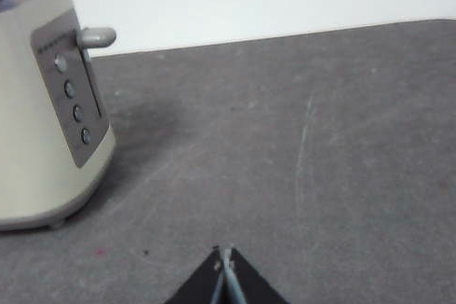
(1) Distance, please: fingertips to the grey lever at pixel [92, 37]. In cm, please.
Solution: 28.4
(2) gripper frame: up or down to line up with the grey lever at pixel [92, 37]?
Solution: up
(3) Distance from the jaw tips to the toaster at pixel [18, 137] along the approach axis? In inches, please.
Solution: 7.4
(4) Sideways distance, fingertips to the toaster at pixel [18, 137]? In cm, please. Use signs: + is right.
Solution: -14.9
